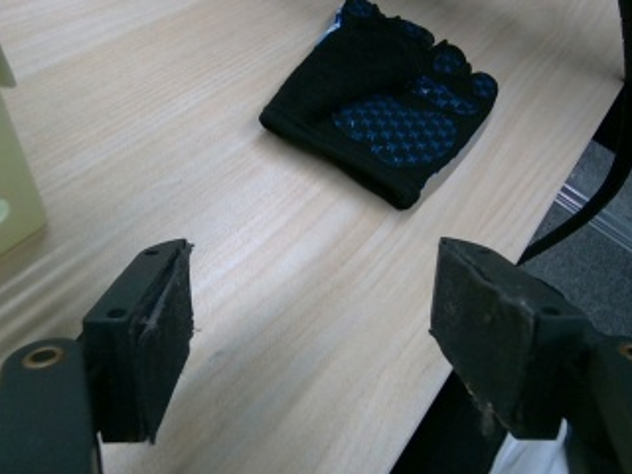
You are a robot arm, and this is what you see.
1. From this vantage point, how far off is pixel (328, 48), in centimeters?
19.7
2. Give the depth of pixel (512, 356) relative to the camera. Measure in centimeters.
7.6
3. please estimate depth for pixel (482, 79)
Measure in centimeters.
22.4
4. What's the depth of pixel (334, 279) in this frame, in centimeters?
15.0
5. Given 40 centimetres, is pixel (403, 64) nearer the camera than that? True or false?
true
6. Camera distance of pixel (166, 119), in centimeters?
16.7
